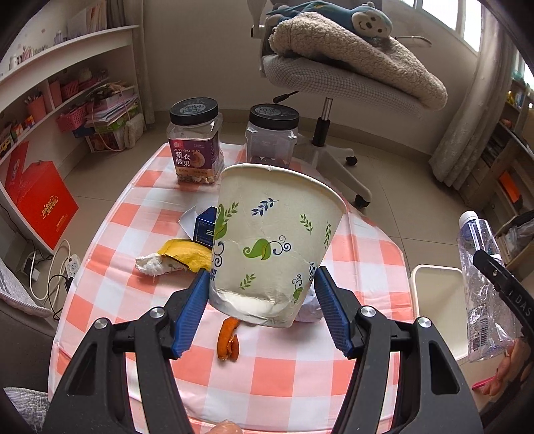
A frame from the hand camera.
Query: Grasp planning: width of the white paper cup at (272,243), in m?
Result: 0.063
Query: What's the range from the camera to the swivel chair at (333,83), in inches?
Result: 13.6
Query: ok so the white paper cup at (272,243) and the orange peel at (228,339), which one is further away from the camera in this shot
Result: orange peel
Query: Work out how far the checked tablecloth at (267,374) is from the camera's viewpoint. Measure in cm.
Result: 21.8
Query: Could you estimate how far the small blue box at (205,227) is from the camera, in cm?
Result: 30.0
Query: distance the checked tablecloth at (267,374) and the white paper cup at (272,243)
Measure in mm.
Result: 226
